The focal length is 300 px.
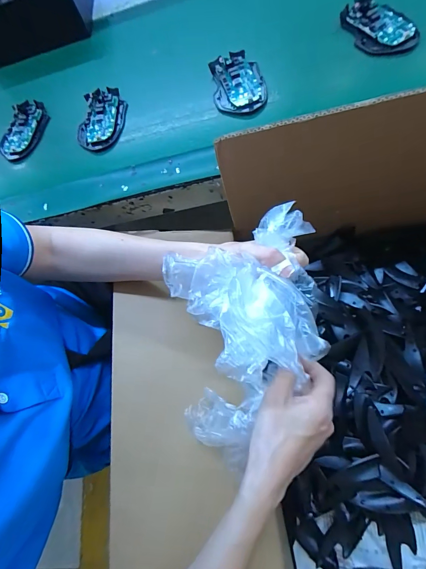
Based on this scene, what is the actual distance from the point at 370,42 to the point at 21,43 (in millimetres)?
666

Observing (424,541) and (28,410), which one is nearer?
(28,410)

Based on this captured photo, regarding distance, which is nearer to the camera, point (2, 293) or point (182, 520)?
point (2, 293)

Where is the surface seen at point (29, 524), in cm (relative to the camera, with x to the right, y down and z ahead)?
(-14.5, 18.8, 24.2)

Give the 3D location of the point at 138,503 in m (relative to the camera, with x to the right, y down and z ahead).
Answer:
(-0.078, 0.229, 0.325)

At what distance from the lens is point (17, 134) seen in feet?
1.63

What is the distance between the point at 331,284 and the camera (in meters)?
0.46

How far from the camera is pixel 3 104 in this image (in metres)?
0.59

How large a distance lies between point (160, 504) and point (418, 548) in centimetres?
33.7

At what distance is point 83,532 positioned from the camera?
0.94 meters

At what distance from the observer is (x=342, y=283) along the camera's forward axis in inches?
18.60

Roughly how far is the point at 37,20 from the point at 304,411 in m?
0.81

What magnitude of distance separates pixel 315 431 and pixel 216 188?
0.990ft

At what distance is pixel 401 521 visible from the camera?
0.41 metres

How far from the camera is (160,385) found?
38.7cm

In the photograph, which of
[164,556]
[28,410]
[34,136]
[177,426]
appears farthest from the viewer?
[34,136]

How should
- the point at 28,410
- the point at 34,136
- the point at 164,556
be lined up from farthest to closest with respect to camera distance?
1. the point at 34,136
2. the point at 164,556
3. the point at 28,410

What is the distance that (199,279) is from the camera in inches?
12.35

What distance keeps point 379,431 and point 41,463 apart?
37.1 cm

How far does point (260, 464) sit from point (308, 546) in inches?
11.01

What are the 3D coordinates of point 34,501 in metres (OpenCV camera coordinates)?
(-0.145, 0.175, 0.248)

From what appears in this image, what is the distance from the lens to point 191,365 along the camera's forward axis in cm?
39.6
